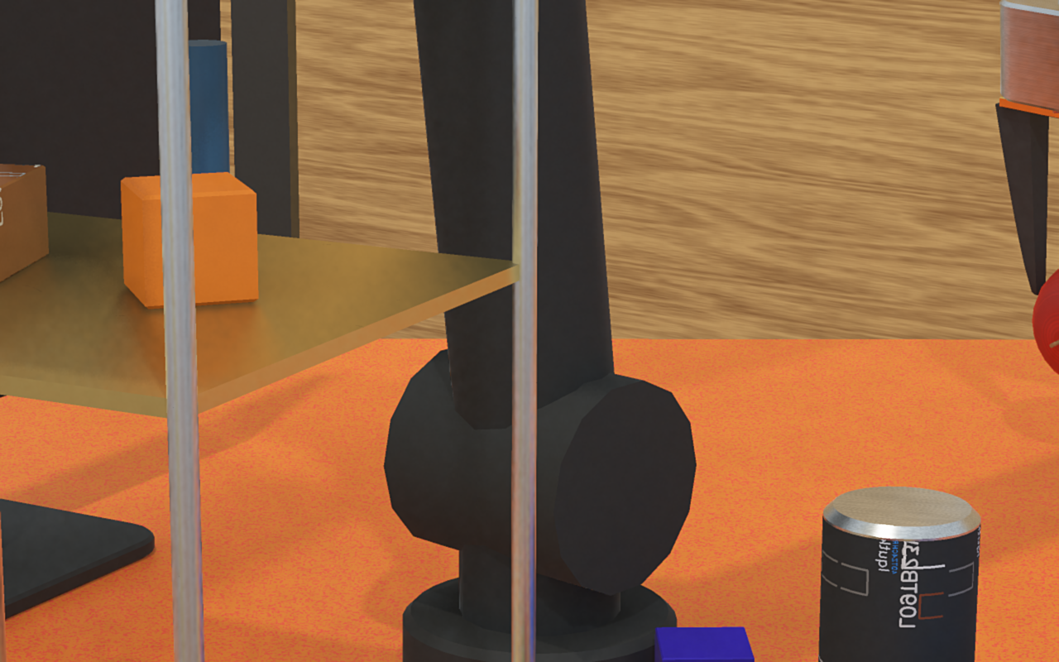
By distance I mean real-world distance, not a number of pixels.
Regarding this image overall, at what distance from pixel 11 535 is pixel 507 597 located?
0.353 meters

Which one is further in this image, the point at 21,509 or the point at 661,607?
the point at 21,509

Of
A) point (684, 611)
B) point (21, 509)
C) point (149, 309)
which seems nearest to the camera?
point (149, 309)

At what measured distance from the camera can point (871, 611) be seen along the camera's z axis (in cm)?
109.3

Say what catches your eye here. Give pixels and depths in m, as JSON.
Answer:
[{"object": "block", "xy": [213, 239], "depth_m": 0.932}]

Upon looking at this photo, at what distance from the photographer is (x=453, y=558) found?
1.432 metres

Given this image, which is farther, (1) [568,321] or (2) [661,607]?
(2) [661,607]

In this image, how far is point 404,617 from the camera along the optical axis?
1243 millimetres

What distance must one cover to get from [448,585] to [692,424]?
44.9cm

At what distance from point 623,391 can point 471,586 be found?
12.1 centimetres

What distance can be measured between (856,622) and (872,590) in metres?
0.017

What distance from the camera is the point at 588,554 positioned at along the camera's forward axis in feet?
3.880

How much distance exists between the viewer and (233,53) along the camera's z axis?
112.92 inches

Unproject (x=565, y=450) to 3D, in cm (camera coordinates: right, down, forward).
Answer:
(1.6, 5.2, 116.1)

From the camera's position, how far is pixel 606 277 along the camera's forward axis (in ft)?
3.920

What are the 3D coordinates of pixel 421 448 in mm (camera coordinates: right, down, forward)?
(-50, 54, 1215)

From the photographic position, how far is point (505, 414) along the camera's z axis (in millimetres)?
1184

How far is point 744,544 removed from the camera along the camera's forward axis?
145.8 centimetres
